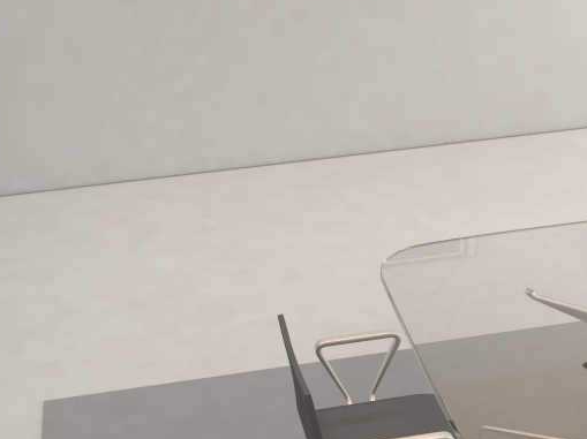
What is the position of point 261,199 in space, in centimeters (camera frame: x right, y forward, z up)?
(-18, 576, 11)

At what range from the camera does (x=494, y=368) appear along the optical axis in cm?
301

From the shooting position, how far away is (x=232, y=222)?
18.1ft

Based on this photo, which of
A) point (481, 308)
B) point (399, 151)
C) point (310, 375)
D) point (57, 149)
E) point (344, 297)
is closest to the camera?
point (481, 308)

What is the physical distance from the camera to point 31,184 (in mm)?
5962

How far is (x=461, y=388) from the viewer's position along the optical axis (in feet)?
9.60

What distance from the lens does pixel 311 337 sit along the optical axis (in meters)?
4.50

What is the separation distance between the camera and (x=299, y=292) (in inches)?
191

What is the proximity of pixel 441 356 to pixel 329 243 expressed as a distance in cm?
223

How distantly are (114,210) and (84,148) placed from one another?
47 centimetres

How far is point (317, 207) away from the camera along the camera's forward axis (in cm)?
564

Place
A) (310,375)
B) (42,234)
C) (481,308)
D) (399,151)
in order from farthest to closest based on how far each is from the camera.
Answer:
(399,151), (42,234), (310,375), (481,308)

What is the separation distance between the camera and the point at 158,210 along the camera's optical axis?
5.70 m

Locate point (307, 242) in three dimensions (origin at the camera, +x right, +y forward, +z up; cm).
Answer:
(7, 528, -12)

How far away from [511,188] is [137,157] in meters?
2.16

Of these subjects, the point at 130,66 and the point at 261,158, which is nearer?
the point at 130,66

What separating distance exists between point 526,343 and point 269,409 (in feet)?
4.21

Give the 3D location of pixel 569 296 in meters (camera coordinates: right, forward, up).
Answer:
(0.89, 3.34, -0.25)

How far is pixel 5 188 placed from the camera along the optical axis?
5938mm

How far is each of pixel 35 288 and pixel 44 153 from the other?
1.18 metres

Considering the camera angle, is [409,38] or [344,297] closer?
[344,297]

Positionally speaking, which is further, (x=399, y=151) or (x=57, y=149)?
(x=399, y=151)

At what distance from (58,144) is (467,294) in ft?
10.6
